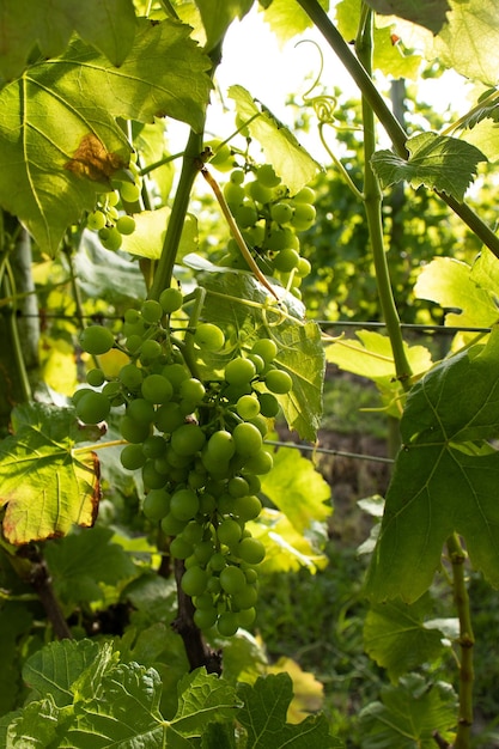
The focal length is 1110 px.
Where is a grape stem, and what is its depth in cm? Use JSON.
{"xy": [236, 230], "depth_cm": 54.7}
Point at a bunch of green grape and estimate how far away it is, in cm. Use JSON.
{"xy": [193, 449], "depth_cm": 47.2}
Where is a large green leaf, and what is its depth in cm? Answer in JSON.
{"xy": [286, 333], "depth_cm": 54.5}
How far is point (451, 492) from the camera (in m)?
0.555
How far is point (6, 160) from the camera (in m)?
0.507
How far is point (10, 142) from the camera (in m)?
0.507
